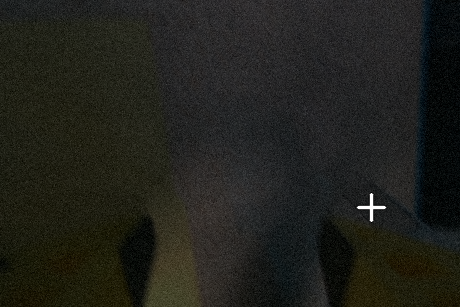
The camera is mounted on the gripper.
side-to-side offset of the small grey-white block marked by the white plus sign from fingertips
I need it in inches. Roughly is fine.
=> 2 inches right.
